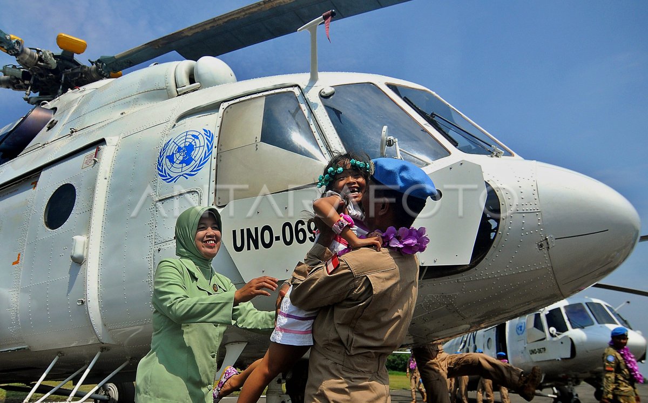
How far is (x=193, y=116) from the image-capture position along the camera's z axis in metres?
4.62

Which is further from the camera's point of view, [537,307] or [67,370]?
[67,370]

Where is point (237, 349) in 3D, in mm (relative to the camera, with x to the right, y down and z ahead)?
(-615, 1049, 3895)

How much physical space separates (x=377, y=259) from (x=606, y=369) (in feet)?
22.0

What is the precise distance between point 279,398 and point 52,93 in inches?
252

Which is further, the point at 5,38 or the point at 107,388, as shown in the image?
the point at 5,38

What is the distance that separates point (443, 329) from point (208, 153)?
7.11 feet

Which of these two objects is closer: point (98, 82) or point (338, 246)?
point (338, 246)

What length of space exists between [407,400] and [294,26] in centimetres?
1211

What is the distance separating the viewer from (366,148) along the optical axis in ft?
12.6

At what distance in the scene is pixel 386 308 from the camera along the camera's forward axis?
196 centimetres

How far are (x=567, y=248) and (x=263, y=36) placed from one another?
4.27m

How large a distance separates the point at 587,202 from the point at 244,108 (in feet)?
8.47

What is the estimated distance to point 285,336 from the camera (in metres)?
2.06

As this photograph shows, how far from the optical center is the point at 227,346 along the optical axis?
157 inches

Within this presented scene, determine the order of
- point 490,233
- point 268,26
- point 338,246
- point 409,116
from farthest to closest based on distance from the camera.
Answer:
point 268,26, point 409,116, point 490,233, point 338,246

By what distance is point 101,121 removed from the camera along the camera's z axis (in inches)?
223

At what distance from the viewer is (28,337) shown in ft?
15.6

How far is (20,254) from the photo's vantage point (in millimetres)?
5043

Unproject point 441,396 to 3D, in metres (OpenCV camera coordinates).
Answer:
(0.91, 1.51, 4.23)

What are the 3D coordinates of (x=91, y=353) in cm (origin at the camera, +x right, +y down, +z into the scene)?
(-190, 124, 448)

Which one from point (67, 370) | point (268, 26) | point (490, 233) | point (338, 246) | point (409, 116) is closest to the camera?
point (338, 246)

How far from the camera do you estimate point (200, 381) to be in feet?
8.23
